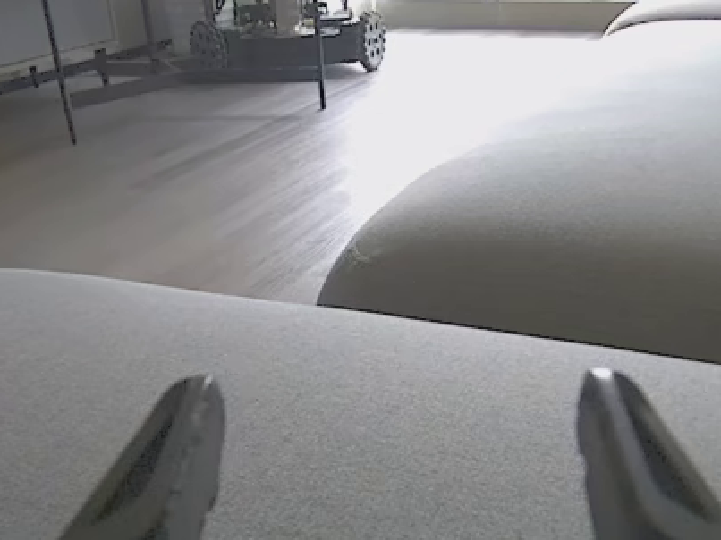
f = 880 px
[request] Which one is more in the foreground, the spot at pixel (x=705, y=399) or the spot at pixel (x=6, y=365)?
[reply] the spot at pixel (x=705, y=399)
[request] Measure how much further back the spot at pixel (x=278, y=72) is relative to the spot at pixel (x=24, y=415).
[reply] 2.441 meters
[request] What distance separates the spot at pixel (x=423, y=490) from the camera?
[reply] 0.311 meters
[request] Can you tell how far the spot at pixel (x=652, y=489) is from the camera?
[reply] 0.083 meters
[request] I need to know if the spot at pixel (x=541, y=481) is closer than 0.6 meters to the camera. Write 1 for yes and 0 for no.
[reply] 1
